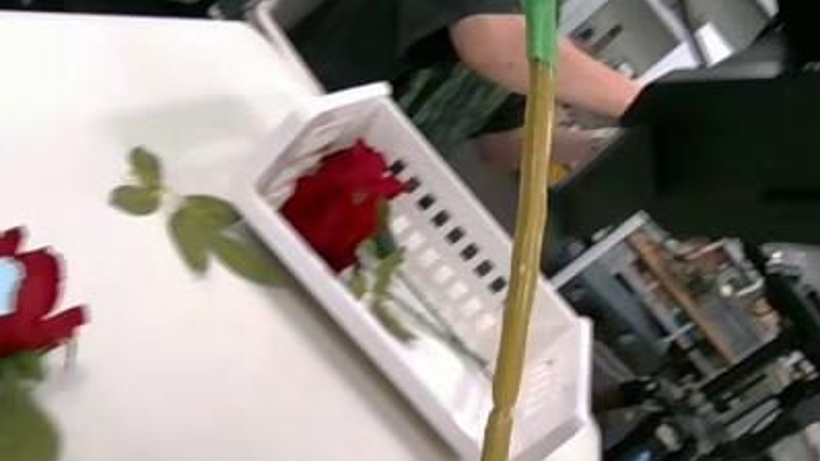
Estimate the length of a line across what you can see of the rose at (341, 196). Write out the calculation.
Actual size ≈ 7.6 cm
Edge pixels: (314, 169), (375, 230)
Size in pixels = √((375 - 314)² + (230 - 169)²) = 86 px
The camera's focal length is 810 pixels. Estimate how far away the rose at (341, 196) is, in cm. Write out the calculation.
Depth = focal length · actual size / size in pixels = 810 · 7.6 / 86 = 71.6 cm
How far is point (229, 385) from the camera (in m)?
0.555
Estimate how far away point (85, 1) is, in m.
1.968
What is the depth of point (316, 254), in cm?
70.1
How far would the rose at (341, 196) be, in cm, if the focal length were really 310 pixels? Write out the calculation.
Depth = focal length · actual size / size in pixels = 310 · 7.6 / 86 = 27.4 cm
